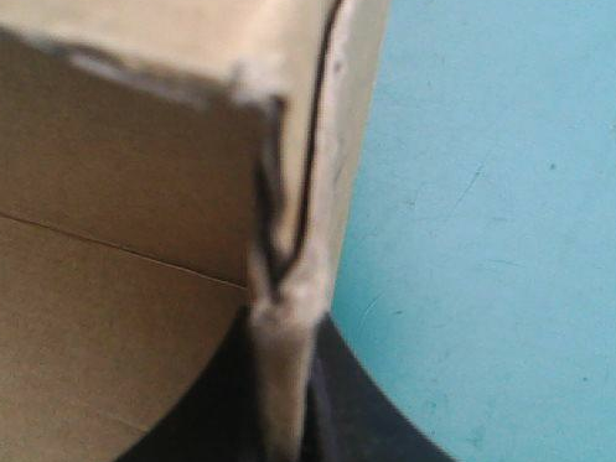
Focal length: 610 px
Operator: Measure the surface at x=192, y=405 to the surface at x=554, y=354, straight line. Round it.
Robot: 11 inches
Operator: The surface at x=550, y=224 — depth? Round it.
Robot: 12 inches
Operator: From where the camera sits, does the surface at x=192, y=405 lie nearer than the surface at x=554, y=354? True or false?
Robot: true
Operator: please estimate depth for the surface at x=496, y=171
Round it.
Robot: 13 inches
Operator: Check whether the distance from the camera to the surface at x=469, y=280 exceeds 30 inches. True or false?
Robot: false
